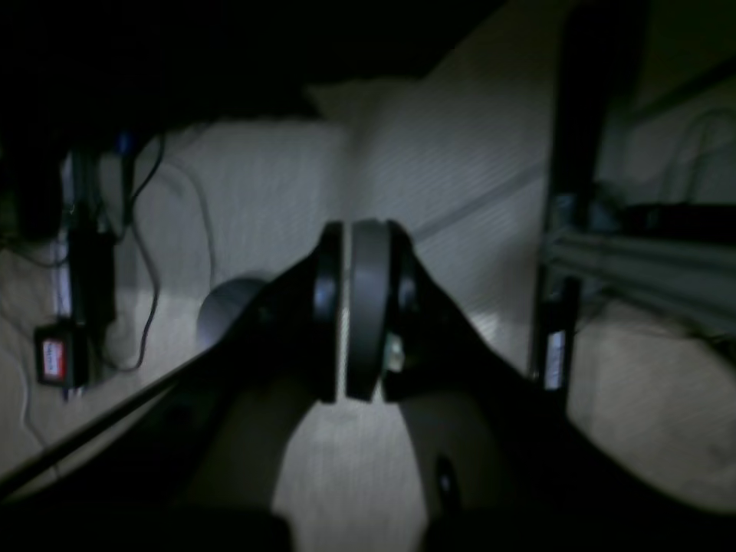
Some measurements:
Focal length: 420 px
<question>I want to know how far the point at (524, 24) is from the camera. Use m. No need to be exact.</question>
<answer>0.33 m, roughly.</answer>
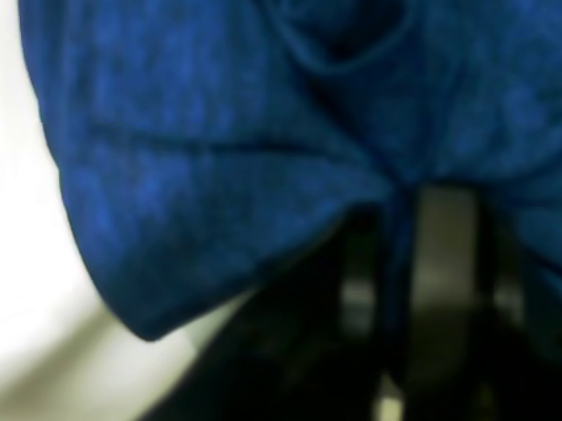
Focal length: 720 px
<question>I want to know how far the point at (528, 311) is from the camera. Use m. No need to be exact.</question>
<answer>0.09 m, roughly.</answer>
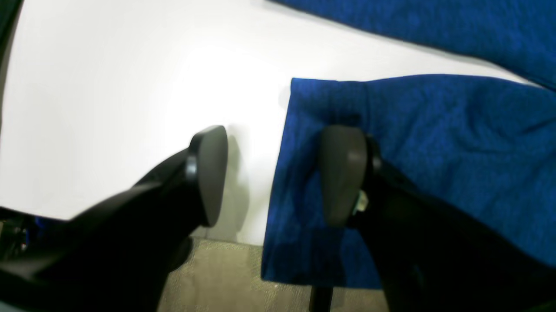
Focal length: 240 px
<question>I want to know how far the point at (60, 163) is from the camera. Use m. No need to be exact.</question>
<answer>0.12 m, roughly.</answer>
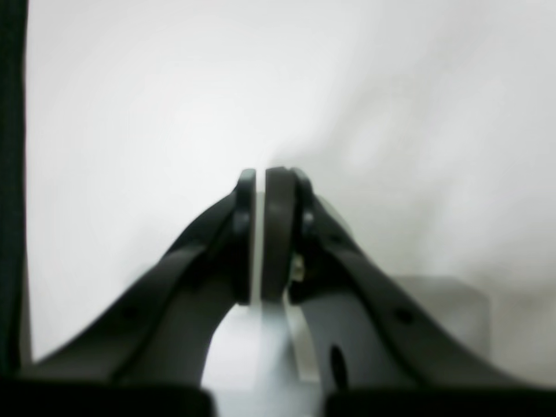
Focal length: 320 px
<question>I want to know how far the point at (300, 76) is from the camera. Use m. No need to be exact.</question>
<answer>0.14 m, roughly.</answer>
